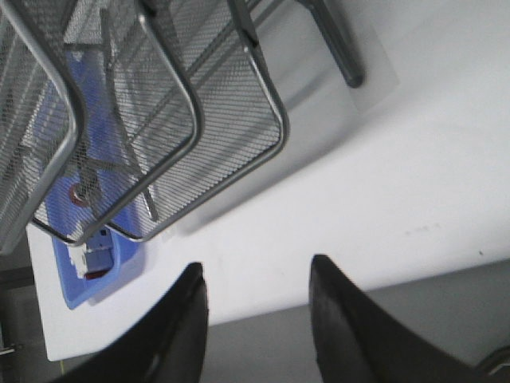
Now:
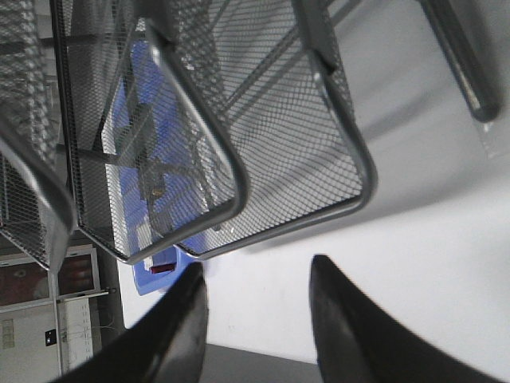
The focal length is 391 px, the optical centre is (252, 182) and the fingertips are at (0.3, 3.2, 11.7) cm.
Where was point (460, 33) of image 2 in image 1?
[336, 30]
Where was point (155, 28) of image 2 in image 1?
[143, 2]
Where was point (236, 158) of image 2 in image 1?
[194, 95]
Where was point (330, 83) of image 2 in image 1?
[255, 53]
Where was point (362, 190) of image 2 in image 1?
[279, 135]
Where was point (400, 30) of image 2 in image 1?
[297, 34]
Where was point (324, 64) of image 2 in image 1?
[250, 39]
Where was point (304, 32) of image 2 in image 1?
[235, 17]
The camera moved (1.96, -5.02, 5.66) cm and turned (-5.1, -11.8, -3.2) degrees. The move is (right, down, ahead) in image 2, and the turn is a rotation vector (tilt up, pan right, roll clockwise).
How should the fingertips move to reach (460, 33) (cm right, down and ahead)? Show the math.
Match in image 1: (336, 30)
Lens distortion: small
Without the rotation = (336, 30) rotated by (5.1, 11.8, 3.2) degrees = (442, -17)
Parallax in y = -17 - 33 = -50 px
Pixels from centre = -17 - 182 = -199 px
Depth = (focal length * move down - pixels from centre * move ahead) / parallax = (391 * (-5.02) - (-199) * 5.66) / (-50) = (-1962.82 - (-1126.34)) / (-50) = -836.48 / (-50) = 16.7 cm
Right of the camera ~ 8.8 cm
Down from the camera ~ -6.2 cm
Offset = (right, down, depth) - fingertips = (8.8, -6.2, 16.7) - (0.3, 3.2, 11.7) = (8.5, -9.4, 5.0) cm
Between the fingers? no
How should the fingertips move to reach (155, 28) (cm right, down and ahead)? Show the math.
Match in image 1: (143, 2)
Lens distortion: small
Without the rotation = (143, 2) rotated by (5.1, 11.8, 3.2) degrees = (234, -39)
Parallax in x = 234 - 155 = 79 px
Pixels from centre = 234 - 252 = -18 px
Depth = (focal length * move right - pixels from centre * move ahead) / parallax = (391 * 1.96 - (-18) * 5.66) / 79 = (766.36 - (-101.88)) / 79 = 868.24 / 79 = 11.0 cm
Right of the camera = (x - centre x) * depth / focal length = (155 - 252) * 11.0 / 391 = -2.7 cm
Down from the camera = (y - centre y) * depth / focal length = (28 - 182) * 11.0 / 391 = -4.3 cm
Offset = (right, down, depth) - fingertips = (-2.7, -4.3, 11.0) - (0.3, 3.2, 11.7) = (-3.0, -7.5, -0.7) cm
Between the fingers? no
